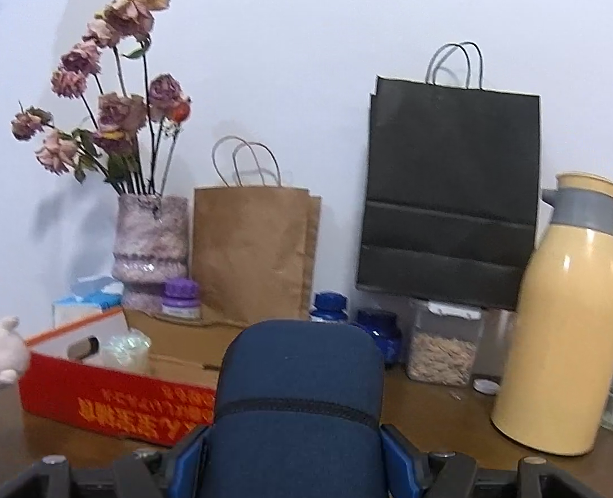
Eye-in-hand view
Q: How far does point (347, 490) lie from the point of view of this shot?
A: 0.095 m
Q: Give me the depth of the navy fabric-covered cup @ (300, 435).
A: 0.110 m
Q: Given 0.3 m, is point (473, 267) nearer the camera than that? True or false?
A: false
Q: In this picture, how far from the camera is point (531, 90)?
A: 0.631 m
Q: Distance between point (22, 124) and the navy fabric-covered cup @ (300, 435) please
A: 0.777 m
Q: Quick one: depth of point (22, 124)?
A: 0.616 m
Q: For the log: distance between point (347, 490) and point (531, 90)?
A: 0.749 m
